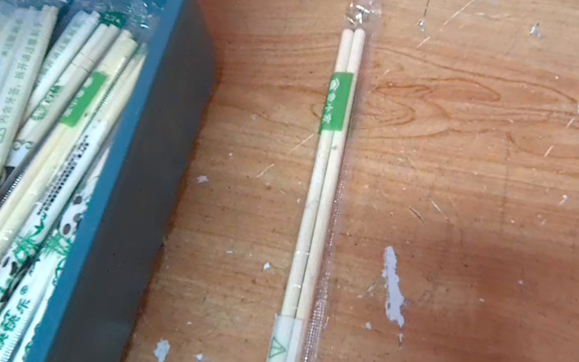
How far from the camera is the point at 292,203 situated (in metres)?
0.207

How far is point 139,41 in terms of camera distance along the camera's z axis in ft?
0.794

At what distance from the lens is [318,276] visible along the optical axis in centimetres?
19.4

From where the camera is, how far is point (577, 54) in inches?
8.06

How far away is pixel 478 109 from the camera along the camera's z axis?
0.205m

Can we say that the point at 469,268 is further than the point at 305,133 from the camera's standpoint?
No

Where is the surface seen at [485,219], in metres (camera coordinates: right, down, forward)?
(0.078, 0.014, 0.189)

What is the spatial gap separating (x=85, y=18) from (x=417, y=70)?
163 mm

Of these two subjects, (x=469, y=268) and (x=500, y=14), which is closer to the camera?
(x=469, y=268)

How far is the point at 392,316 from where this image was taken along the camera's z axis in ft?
0.604

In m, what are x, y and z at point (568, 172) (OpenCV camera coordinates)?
(0.112, -0.003, 0.188)

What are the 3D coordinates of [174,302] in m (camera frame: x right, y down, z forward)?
(-0.044, 0.044, 0.204)

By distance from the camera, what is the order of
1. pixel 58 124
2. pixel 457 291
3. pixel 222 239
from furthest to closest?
1. pixel 58 124
2. pixel 222 239
3. pixel 457 291

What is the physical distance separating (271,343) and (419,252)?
64 millimetres

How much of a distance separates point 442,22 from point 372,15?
3.3 cm

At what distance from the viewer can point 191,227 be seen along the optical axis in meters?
0.214

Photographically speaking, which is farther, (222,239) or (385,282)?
(222,239)

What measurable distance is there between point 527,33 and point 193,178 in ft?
0.527

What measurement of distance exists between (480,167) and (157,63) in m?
0.128

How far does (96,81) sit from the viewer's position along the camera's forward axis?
0.784 feet

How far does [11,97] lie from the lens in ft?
0.796

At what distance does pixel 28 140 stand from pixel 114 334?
0.337 feet

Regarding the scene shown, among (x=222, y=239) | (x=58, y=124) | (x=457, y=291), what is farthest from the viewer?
(x=58, y=124)
